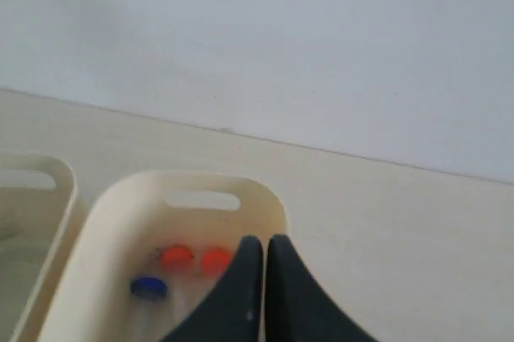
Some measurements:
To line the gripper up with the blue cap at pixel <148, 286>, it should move 12.6 cm left and 21.8 cm down.
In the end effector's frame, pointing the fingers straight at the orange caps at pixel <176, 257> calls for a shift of 10.3 cm left and 20.7 cm down.
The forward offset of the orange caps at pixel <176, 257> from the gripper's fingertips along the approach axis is 31.0 cm.
